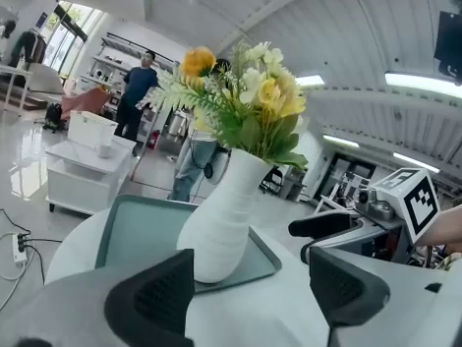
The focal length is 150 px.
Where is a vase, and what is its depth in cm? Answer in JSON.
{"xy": [223, 223], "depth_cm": 17.9}
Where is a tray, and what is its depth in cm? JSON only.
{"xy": [135, 223], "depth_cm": 23.1}
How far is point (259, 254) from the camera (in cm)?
33.1
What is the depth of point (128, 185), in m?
1.335
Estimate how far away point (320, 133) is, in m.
4.524
